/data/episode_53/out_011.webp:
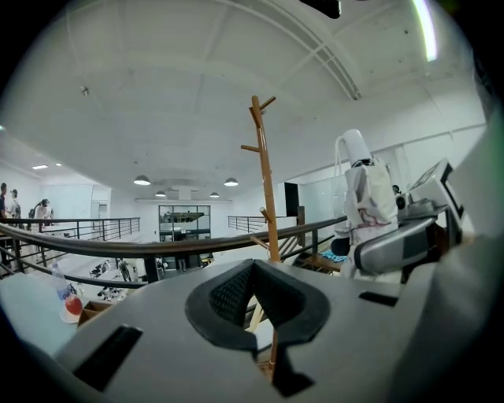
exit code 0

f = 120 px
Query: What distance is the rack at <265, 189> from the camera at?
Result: 0.43 m
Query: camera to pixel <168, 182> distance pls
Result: 5.24 m
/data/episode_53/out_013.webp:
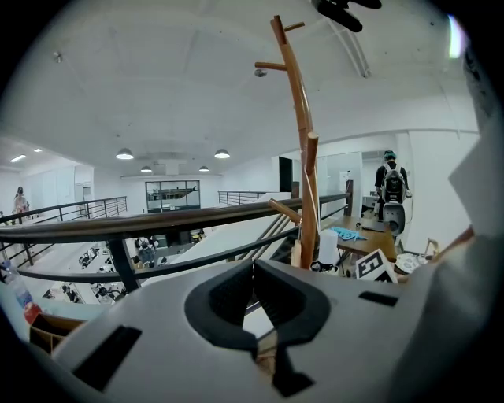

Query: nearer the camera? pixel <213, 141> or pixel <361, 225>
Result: pixel <361, 225>
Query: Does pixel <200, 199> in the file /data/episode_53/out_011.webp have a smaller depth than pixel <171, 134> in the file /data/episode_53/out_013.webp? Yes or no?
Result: no
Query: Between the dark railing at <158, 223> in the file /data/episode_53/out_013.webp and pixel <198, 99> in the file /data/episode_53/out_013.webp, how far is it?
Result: 3.52 m
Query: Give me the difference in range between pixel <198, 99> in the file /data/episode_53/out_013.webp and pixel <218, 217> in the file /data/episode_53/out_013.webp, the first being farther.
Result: 1.87 m
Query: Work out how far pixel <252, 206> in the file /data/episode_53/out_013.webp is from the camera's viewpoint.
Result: 0.60 m
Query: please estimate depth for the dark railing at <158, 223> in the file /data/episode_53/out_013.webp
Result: 0.36 m
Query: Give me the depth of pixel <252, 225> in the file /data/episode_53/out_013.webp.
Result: 2.78 m
